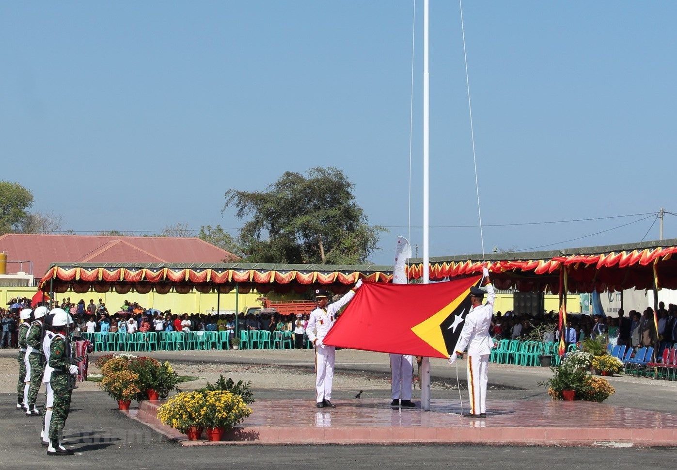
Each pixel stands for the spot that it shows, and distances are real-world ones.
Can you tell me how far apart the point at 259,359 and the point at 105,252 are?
3824 centimetres

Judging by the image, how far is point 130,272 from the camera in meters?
35.8

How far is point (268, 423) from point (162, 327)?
2375cm

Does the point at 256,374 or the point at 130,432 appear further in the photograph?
the point at 256,374

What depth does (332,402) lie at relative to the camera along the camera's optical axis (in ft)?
49.9

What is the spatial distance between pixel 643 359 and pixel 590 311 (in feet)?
81.3

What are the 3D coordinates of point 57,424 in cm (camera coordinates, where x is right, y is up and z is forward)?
(-322, -217, 1038)

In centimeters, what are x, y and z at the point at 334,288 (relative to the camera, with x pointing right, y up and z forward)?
(-16, -228, 3834)

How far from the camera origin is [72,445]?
36.5ft

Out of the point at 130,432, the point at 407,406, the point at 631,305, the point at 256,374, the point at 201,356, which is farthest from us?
the point at 631,305

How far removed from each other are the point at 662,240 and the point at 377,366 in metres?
9.25

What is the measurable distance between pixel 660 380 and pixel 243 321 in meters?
20.1

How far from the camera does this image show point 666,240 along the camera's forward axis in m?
21.7

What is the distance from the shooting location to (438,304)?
1371cm

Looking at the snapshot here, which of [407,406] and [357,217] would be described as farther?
[357,217]

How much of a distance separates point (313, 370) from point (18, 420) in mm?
12019

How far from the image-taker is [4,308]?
46.8 m

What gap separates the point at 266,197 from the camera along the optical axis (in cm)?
5962

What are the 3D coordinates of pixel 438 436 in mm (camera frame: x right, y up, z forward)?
(1292, -2590, 11656)

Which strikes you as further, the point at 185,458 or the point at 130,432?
the point at 130,432

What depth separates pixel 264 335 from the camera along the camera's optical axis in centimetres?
3659

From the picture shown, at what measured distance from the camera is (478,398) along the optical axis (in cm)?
1303

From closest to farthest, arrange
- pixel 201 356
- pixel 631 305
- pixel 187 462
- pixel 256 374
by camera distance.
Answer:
pixel 187 462, pixel 256 374, pixel 201 356, pixel 631 305
